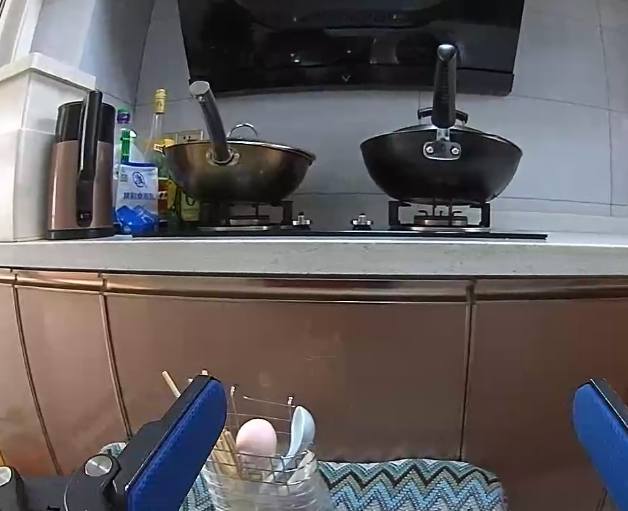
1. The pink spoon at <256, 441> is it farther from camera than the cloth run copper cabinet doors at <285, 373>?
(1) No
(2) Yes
(1)
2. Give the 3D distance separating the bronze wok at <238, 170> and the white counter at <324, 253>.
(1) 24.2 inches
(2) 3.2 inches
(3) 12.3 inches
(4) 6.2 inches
(3)
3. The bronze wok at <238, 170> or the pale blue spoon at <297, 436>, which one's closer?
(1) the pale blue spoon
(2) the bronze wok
(1)
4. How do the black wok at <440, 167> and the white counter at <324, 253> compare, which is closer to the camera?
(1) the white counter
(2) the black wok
(1)
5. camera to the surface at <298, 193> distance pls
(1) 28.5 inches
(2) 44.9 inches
(2)
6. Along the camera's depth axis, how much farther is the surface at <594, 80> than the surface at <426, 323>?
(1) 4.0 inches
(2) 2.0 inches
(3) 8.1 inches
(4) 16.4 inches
(4)
